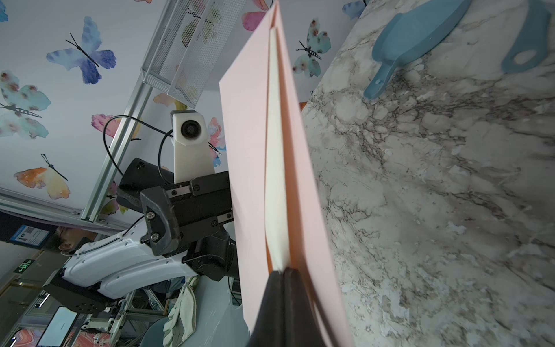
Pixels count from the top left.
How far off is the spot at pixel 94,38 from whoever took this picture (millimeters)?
About 473 mm

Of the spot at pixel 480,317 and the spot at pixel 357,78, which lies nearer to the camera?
The spot at pixel 480,317

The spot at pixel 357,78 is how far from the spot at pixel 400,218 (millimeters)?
About 309 mm

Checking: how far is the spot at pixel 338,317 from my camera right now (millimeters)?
About 71 mm

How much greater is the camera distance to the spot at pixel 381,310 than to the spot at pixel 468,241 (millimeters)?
About 35 mm

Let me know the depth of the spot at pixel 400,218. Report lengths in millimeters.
About 240 mm

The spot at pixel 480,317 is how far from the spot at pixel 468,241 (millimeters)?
About 58 mm

